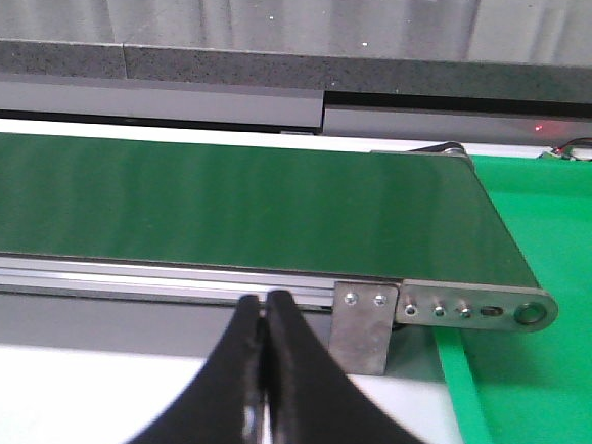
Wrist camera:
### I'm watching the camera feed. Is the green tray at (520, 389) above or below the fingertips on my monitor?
below

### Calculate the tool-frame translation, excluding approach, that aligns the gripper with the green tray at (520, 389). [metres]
right: 0.145 / down: 0.137

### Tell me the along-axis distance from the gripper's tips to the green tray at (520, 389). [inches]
5.4

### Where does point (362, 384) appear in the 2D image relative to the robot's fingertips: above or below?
below

